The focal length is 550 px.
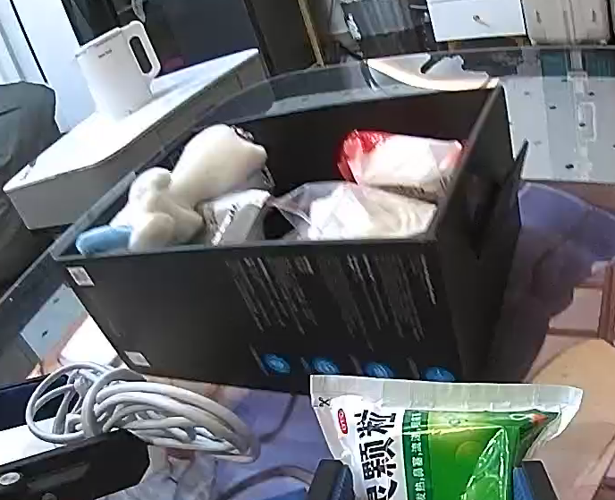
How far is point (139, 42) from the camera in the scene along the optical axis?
4.401ft

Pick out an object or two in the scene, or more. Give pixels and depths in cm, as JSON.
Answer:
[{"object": "kettle", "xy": [116, 70], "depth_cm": 129.8}]

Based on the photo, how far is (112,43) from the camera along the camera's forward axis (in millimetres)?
1273

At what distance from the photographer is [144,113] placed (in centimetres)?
128.8

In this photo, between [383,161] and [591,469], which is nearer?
[591,469]

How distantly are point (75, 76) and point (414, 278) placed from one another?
3.423 metres

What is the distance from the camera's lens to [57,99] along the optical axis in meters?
3.219

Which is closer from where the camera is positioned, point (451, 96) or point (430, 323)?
point (430, 323)

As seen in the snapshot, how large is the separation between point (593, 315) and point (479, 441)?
0.361ft

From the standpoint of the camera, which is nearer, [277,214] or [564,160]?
[277,214]

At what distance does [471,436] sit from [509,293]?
0.390 ft

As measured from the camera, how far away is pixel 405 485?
0.112 m

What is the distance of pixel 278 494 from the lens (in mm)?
179

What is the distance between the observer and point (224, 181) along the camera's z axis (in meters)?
0.254

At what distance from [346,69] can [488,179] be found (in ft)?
1.560

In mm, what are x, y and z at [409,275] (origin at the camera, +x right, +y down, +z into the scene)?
(28, 7, 151)

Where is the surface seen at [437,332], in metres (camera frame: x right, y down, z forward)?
(0.039, 0.025, 0.160)

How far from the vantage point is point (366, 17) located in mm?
2087
